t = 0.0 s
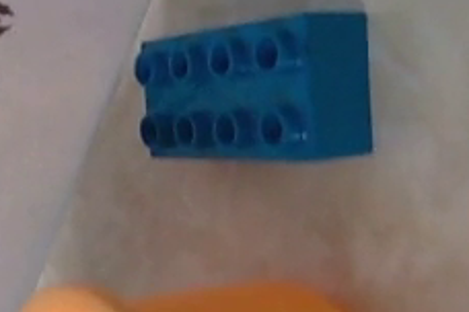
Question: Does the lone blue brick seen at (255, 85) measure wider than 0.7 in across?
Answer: yes

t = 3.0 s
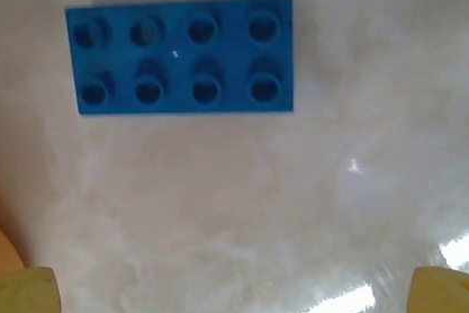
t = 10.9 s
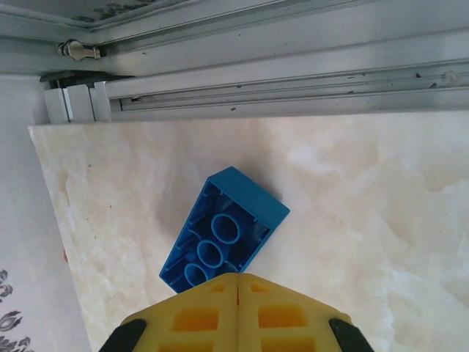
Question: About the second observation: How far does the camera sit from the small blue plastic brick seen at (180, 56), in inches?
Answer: 4.8 in, roughly.

